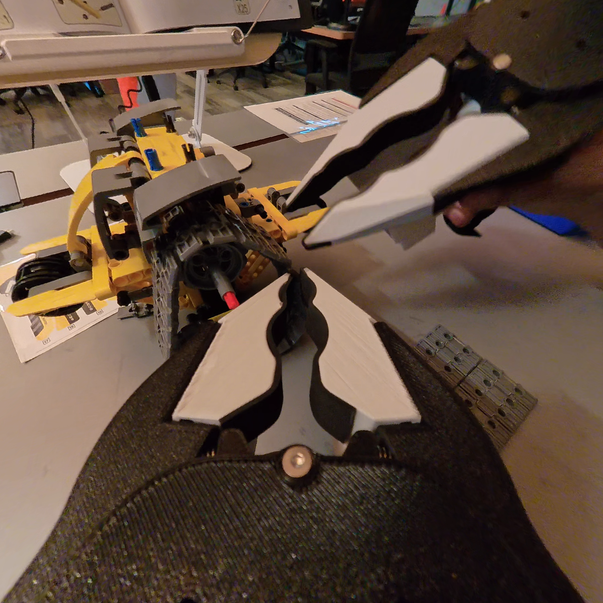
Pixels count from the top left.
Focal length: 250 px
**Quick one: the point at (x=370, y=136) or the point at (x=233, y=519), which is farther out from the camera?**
The point at (x=370, y=136)

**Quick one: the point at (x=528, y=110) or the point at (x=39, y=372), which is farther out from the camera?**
The point at (x=39, y=372)

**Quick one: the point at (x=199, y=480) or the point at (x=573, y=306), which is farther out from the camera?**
The point at (x=573, y=306)

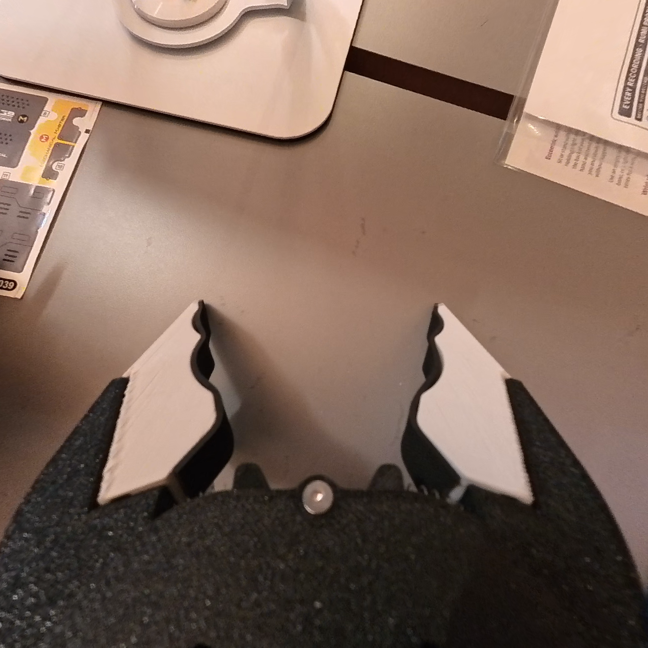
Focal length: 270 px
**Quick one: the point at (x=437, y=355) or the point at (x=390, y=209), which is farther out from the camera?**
The point at (x=390, y=209)

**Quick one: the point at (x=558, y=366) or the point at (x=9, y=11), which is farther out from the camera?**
The point at (x=9, y=11)

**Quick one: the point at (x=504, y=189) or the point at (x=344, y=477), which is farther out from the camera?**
The point at (x=504, y=189)

